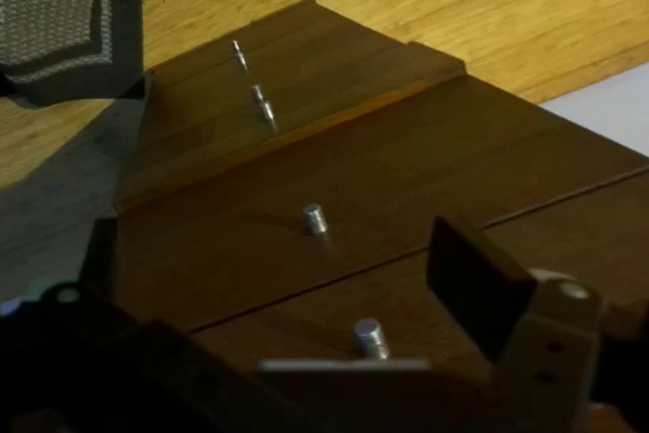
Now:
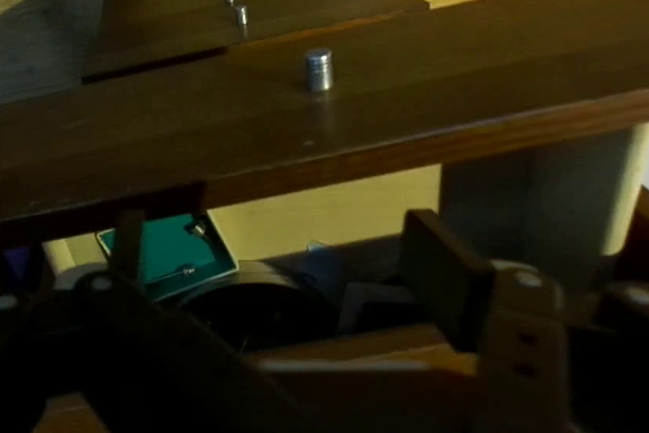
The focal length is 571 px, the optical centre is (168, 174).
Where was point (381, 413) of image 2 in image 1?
on the gripper
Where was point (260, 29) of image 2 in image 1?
[288, 120]
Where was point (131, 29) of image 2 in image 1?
[165, 144]
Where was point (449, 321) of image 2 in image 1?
on the gripper
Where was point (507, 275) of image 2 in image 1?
on the gripper
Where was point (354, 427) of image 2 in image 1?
on the gripper
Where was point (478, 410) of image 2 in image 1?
on the gripper
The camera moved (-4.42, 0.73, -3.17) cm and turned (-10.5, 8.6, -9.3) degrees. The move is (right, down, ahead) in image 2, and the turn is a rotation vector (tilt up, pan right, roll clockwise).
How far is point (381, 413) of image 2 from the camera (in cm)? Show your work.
Match in image 1: it moves with the camera, so can't triangulate
Depth by eye ~ 8.6 cm
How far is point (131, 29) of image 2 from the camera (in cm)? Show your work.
Match in image 1: (165, 144)
Lens distortion: small
Corrected for the turn = (165, 144) rotated by (10.5, -8.6, 9.3) degrees = (91, 29)
Parallax in x = 91 - 131 = -40 px
Pixels from centre = 91 - 168 = -77 px
Depth = (focal length * move right - pixels from centre * move ahead) / parallax = (571 * (-4.42) - (-77) * (-3.17)) / (-40) = (-2523.82 - 244.09) / (-40) = -2767.91 / (-40) = 69.2 cm
